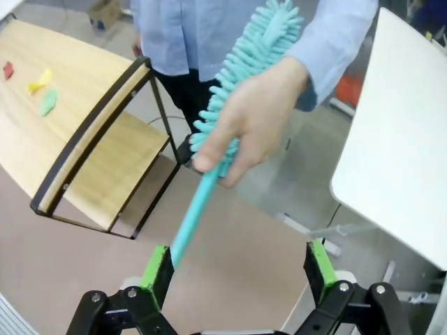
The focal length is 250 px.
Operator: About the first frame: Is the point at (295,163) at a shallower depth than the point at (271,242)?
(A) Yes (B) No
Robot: (B) No
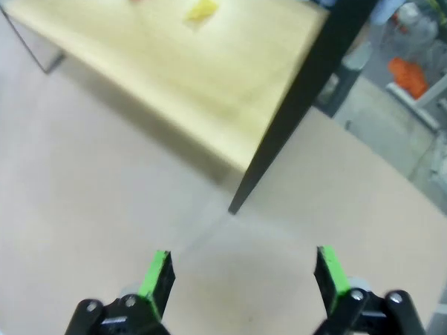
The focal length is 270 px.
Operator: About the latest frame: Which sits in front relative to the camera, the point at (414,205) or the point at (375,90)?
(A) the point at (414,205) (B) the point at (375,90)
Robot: (A) the point at (414,205)
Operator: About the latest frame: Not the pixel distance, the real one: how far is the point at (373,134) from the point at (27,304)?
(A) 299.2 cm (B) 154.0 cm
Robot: (B) 154.0 cm
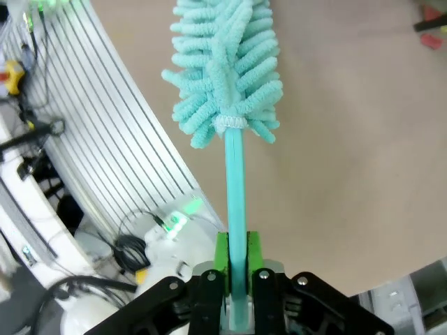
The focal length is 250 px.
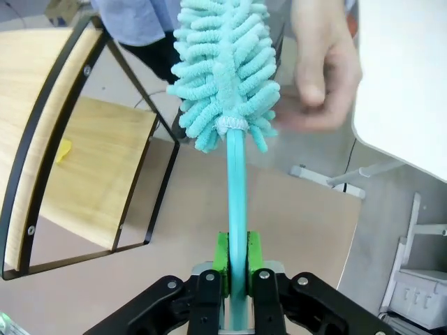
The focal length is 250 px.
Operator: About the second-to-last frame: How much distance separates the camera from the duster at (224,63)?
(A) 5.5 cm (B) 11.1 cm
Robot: (B) 11.1 cm
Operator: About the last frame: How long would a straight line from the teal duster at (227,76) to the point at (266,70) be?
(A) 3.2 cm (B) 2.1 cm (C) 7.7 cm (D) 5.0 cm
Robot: (B) 2.1 cm
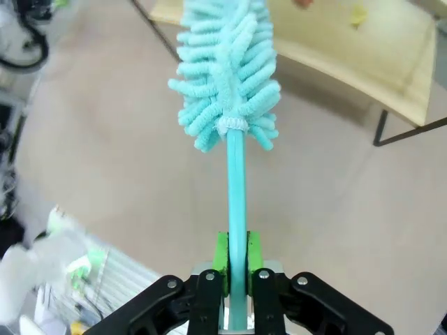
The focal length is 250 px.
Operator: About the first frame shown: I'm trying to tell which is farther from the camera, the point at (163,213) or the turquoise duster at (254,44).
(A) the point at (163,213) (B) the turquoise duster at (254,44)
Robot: (A) the point at (163,213)
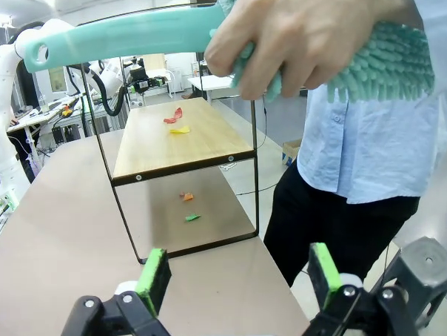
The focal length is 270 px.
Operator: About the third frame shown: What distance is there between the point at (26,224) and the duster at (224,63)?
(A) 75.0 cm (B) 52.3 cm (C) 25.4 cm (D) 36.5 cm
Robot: (A) 75.0 cm
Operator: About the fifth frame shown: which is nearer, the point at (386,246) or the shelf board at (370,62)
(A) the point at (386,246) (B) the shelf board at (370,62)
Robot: (B) the shelf board at (370,62)
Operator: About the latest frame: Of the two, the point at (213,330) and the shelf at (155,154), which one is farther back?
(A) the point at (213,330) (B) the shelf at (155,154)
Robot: (B) the shelf at (155,154)
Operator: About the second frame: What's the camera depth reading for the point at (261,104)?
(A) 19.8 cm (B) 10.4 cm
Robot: (A) 19.8 cm
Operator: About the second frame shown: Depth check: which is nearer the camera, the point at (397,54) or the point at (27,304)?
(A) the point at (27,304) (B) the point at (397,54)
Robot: (A) the point at (27,304)
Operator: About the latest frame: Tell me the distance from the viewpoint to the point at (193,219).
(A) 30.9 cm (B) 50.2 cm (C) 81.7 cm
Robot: (B) 50.2 cm
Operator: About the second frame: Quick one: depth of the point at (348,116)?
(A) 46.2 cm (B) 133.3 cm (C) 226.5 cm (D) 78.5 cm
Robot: (B) 133.3 cm
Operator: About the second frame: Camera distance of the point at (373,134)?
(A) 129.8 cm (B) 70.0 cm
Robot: (A) 129.8 cm
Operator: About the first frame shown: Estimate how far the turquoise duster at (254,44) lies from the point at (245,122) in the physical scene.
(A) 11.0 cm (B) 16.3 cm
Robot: (A) 11.0 cm
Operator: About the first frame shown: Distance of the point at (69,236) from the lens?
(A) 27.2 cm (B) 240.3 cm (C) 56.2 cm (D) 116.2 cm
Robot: (C) 56.2 cm
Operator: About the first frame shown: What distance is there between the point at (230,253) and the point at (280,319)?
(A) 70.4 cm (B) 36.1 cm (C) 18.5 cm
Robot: (C) 18.5 cm
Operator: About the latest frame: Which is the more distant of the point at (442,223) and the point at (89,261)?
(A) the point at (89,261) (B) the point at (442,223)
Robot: (B) the point at (442,223)
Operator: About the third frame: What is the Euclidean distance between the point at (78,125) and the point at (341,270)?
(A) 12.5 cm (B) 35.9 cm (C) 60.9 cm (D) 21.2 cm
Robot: (C) 60.9 cm
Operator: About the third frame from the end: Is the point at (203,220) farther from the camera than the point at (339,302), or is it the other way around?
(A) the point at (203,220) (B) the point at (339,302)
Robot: (A) the point at (203,220)
